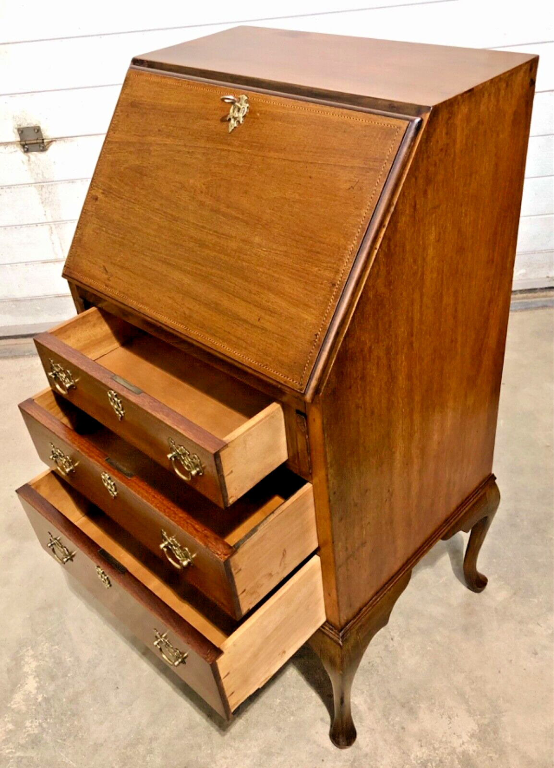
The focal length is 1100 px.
The longest measurement of the open drawer @ (167, 612) is around 0.46 m.
The z-distance from the camera to the open drawer @ (167, 612) is 1.59 m.
